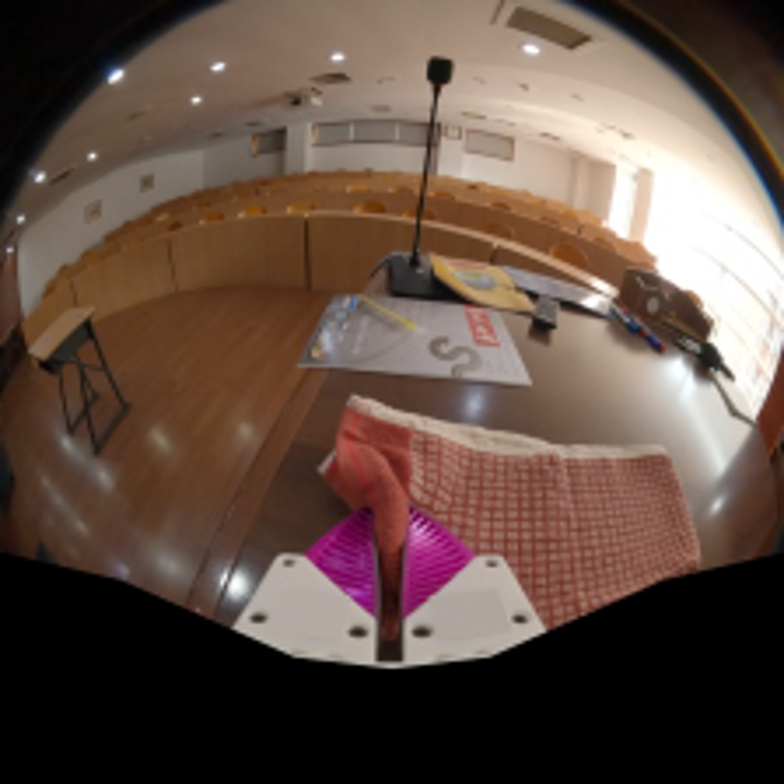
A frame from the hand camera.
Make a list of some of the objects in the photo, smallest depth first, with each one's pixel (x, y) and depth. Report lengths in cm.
1. black remote control: [547, 309], 50.7 cm
2. black desk microphone: [411, 274], 54.2 cm
3. yellow envelope: [477, 281], 60.5 cm

